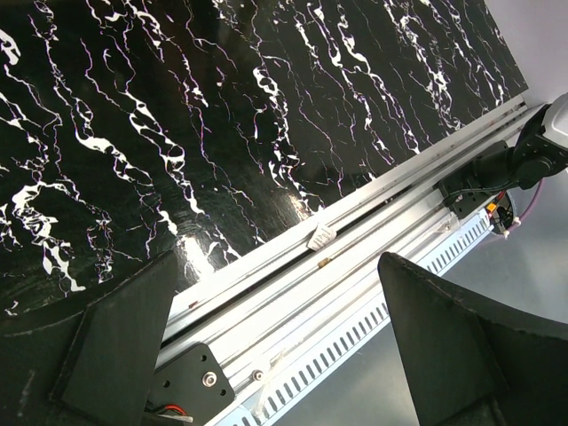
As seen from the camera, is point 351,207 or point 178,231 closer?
point 178,231

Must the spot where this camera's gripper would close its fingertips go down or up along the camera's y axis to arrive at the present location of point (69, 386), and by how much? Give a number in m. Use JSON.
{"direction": "down", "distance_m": 0.018}

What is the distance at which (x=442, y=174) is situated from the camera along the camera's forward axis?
55.1 cm

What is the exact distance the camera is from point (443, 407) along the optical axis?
0.09 m

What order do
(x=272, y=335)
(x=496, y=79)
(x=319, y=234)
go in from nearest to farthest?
1. (x=272, y=335)
2. (x=319, y=234)
3. (x=496, y=79)

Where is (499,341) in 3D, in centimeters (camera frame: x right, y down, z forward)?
(4.3, 2.5, 6.9)

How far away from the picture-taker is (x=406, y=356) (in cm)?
12.0

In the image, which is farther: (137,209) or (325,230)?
(325,230)

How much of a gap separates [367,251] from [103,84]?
37.0 cm

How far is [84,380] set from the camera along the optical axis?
80mm

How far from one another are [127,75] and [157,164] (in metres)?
0.10

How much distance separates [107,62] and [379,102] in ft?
1.21

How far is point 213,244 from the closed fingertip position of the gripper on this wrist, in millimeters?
244

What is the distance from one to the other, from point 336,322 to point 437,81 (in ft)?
1.46

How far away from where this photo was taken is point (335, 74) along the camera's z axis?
1.634 feet

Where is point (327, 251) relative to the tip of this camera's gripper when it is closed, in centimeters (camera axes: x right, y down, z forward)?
(5.6, 2.5, 28.9)

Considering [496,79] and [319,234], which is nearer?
[319,234]

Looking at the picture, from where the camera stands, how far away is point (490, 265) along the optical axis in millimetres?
552

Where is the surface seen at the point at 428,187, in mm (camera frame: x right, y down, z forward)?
(221, -44, 532)

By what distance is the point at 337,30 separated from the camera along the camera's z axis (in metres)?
0.52

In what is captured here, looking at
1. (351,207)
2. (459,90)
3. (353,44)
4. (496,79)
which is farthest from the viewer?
(496,79)

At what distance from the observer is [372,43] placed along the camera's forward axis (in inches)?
21.35

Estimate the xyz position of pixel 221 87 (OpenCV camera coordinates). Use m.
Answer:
(-0.078, -0.157, 0.420)

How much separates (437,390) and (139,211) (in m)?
0.33

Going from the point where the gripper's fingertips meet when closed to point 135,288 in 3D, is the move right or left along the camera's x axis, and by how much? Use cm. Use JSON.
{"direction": "left", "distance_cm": 4.4}

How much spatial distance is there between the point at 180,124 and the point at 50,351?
35.6cm

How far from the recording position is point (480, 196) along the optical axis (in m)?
0.56
